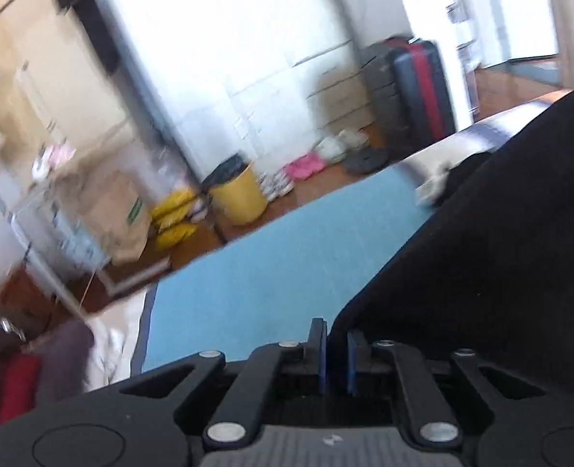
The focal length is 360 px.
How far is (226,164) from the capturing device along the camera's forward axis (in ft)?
5.179

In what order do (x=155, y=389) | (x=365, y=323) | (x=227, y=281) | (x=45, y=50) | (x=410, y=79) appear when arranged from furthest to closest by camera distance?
(x=45, y=50) > (x=410, y=79) > (x=227, y=281) > (x=365, y=323) > (x=155, y=389)

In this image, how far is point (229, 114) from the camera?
176.7 cm

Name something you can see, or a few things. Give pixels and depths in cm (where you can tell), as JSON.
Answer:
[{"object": "flat teal sheet", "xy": [276, 253], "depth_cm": 56.0}, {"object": "black garment", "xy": [543, 244]}]

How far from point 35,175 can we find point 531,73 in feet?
9.158

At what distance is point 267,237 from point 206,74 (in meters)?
1.351

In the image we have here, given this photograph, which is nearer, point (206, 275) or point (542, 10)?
point (206, 275)

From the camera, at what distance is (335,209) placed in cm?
58.3

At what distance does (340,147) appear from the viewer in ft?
5.941

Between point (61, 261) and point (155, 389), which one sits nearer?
point (155, 389)

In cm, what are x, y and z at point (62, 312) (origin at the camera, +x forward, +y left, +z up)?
(123.1, 91.4, -30.6)

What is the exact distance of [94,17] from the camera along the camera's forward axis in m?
1.122

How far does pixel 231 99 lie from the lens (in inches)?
68.27

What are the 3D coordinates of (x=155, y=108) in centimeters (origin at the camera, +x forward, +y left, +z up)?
(163.3, 65.7, 61.2)

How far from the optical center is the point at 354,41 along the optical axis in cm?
174.0

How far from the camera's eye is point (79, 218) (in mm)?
1421

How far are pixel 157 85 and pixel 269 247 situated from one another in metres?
1.389

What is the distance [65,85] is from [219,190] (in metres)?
1.057
